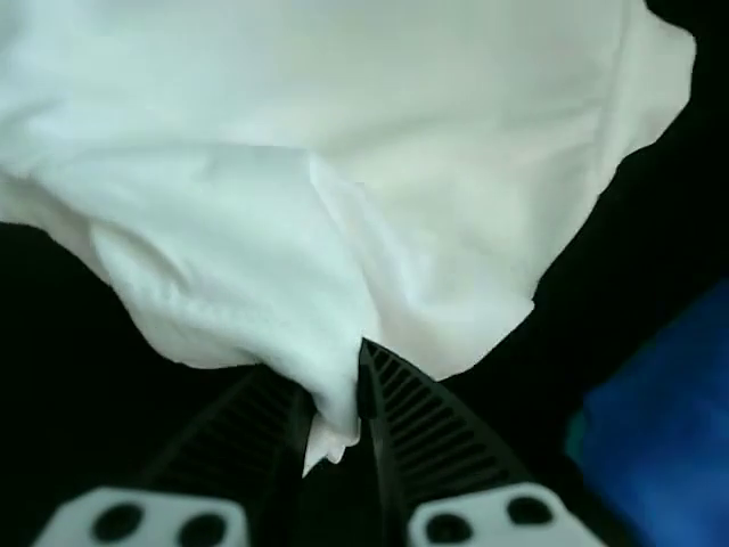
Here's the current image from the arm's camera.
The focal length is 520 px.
larger camera distance the spot at <548, 376> or the spot at <71, 394>: The spot at <548, 376>.
farther target (the spot at <114, 246>, the spot at <670, 366>): The spot at <670, 366>.
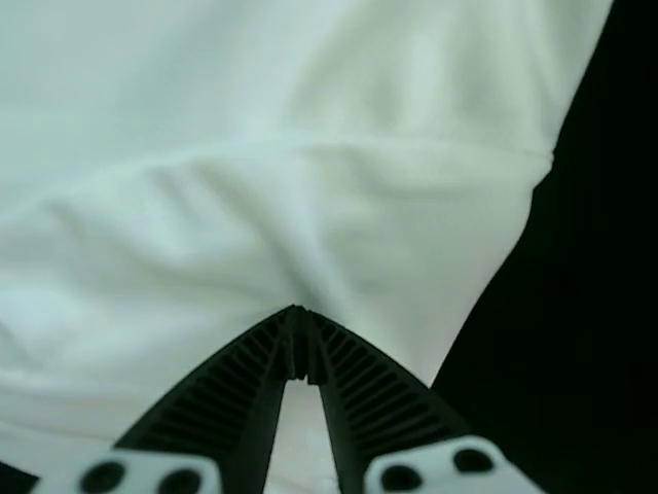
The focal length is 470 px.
larger camera distance the spot at <424, 439> or the spot at <322, 301>: The spot at <322, 301>.
farther target (the spot at <623, 460>, the spot at <297, 147>): The spot at <623, 460>.
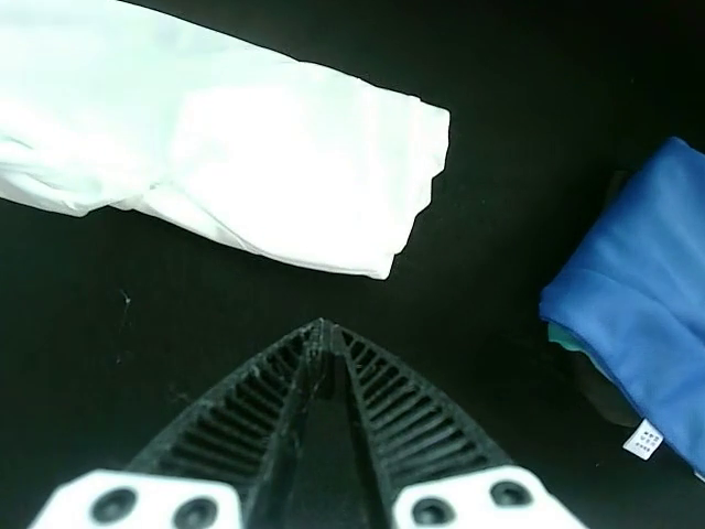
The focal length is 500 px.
larger camera distance the spot at <53, 142> or the spot at <582, 63>: The spot at <582, 63>.
